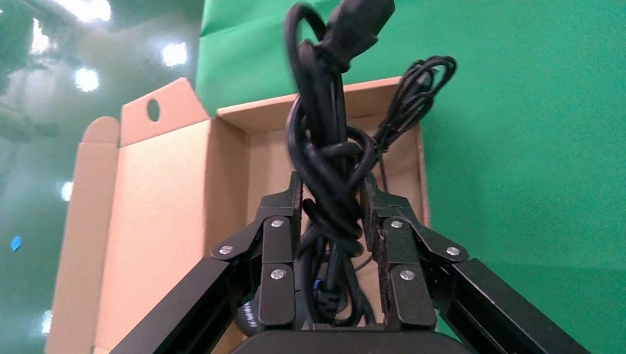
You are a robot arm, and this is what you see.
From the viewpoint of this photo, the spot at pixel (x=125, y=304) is 35.1 cm away.
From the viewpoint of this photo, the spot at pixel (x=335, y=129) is 15.3 cm away.
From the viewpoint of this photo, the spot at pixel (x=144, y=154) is 38.1 cm away.
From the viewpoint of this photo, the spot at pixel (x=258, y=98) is 35.0 cm away.
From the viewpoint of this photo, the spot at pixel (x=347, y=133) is 16.2 cm away.
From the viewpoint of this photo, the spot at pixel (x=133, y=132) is 40.0 cm away.
